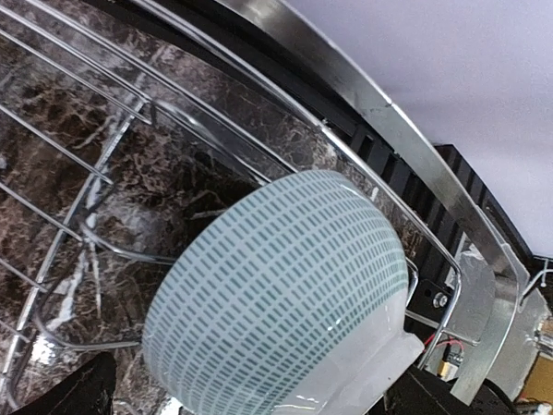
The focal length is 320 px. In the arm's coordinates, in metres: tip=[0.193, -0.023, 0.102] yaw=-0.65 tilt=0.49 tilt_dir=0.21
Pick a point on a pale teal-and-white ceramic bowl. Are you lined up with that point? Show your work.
Pale teal-and-white ceramic bowl: pixel (275, 299)
Spot straight below the gripper: (250, 377)
Error right in the image ≈ 0.002 m
Error up in the image ≈ 0.033 m
Image right, in the arm's axes = (cos(yaw), sin(yaw)) = (cos(-0.65), sin(-0.65)) = (0.796, -0.605)
Image up, in the arm's axes = (-sin(yaw), cos(yaw)) = (0.605, 0.796)
Move = error right × image right + error up × image up = 0.002 × (0.796, -0.605) + 0.033 × (0.605, 0.796) = (0.022, 0.025) m
Goal = tip + move = (0.193, -0.023) + (0.022, 0.025) = (0.215, 0.002) m
Distance to move = √(0.022² + 0.025²) = 0.033 m
Lined up (within 0.02 m)? 0.033 ≥ 0.02, so no
